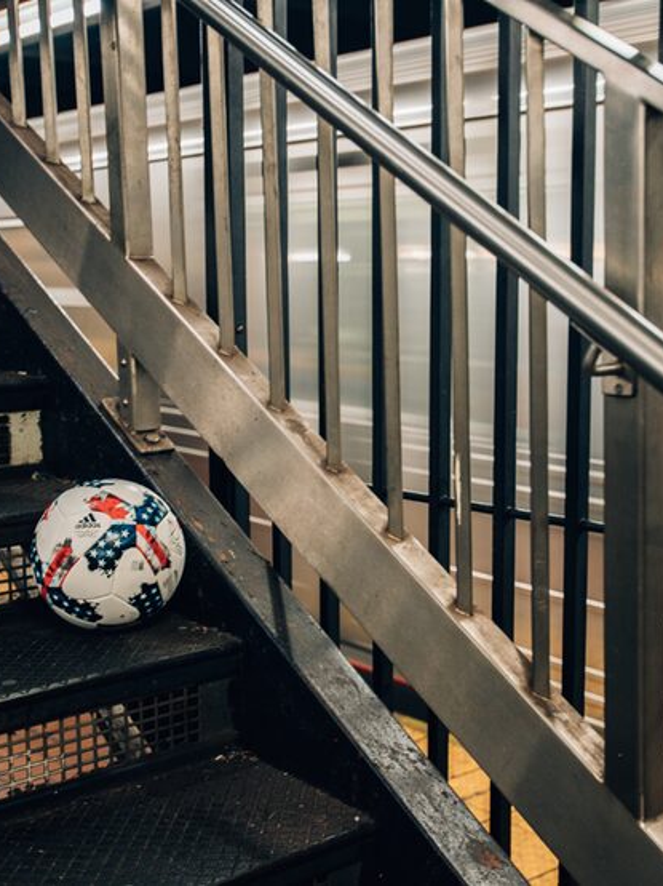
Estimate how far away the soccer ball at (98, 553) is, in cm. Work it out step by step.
Endpoints: (30, 553), (186, 553)
Physical span ≈ 29.1 cm
Apparent span = 186 - 30 = 156 px
Focal length ≈ 1040 px
Distance from the camera = focal length * physical span / apparent span = 1040 * 29.1 / 156 = 194.0 cm
